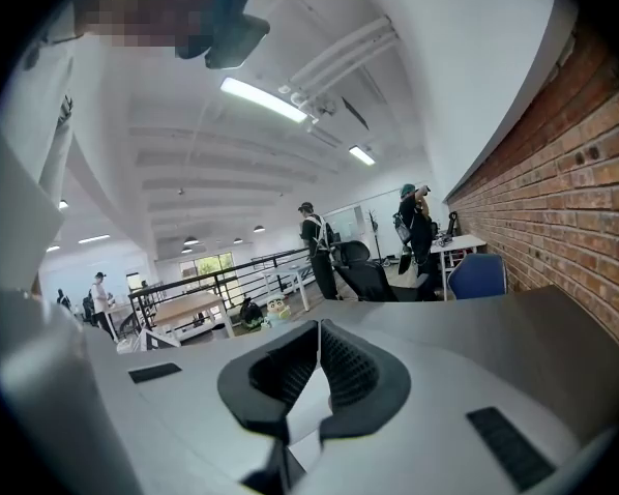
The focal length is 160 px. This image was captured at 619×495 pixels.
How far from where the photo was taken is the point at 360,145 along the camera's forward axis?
10.527ft

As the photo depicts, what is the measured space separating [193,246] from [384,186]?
7.460 m

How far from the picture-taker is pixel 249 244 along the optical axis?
5.997 meters

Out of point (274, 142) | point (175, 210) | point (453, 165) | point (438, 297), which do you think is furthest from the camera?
point (175, 210)

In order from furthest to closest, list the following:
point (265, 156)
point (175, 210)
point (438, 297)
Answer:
1. point (175, 210)
2. point (265, 156)
3. point (438, 297)

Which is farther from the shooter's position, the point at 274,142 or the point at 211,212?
the point at 211,212

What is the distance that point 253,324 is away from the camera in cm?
245.7

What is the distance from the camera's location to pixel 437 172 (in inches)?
102.31

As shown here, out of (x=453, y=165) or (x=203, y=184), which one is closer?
(x=453, y=165)

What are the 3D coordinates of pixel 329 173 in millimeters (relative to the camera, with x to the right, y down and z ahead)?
(741, -2773, 5476)

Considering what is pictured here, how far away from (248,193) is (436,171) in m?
5.796

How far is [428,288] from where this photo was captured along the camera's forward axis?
1.621m

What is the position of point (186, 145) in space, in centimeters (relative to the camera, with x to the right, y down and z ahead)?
(-253.6, -205.8, 239.8)

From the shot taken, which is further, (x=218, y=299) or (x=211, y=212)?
(x=211, y=212)

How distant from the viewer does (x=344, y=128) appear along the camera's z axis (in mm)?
2171

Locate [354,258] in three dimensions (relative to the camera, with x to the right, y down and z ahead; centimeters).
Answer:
(31.8, 7.8, 107.8)

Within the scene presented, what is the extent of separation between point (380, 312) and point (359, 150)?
356.2 cm

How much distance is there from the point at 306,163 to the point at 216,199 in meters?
3.438

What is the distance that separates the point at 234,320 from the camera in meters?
2.745

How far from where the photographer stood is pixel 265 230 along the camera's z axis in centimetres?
595.7

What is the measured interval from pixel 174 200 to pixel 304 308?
5.222 meters

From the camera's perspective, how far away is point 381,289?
3.427 feet

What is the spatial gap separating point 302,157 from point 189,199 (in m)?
3.982
